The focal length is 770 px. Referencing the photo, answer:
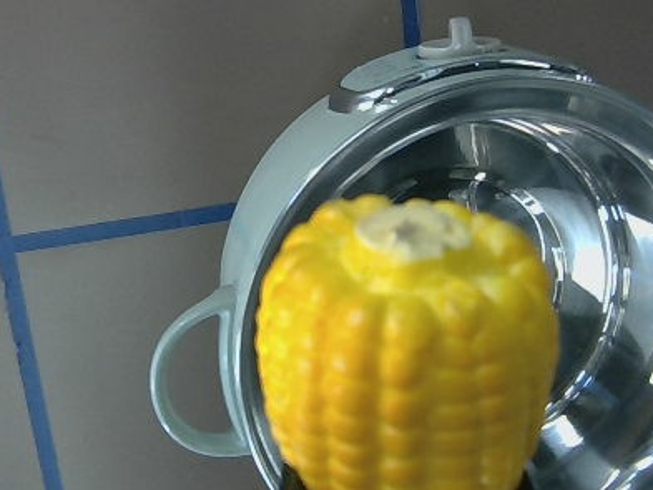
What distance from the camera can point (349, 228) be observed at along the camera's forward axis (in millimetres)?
123

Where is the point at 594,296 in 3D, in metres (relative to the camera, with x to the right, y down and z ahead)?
(0.142, 0.027, 0.409)

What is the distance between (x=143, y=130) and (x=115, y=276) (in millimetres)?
86

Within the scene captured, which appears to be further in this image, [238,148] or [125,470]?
[125,470]

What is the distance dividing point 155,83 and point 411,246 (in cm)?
33.5

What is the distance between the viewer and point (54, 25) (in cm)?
40.5

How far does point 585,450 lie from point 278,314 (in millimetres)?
324

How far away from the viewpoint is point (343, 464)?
0.120 metres

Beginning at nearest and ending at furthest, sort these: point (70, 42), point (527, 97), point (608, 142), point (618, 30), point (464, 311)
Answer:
point (464, 311) < point (527, 97) < point (608, 142) < point (70, 42) < point (618, 30)

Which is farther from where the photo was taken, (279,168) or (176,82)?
(176,82)

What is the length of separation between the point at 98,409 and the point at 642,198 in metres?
0.324

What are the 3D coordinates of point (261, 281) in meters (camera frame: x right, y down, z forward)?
(-0.026, 0.015, 0.315)

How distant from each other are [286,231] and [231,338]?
0.171 feet

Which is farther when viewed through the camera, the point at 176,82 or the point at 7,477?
the point at 7,477

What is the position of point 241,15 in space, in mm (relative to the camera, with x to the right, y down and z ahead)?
(-47, -126, 417)

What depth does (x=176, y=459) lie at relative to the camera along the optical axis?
478 millimetres

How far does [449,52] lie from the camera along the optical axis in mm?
337

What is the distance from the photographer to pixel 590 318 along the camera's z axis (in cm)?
41.1

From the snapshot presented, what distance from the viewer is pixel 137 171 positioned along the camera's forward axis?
43.0cm

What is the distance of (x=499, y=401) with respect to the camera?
11.4 cm

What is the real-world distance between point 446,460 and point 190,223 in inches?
13.45

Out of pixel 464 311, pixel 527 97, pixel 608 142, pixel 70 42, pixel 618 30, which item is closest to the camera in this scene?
pixel 464 311

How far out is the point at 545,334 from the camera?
0.118 m
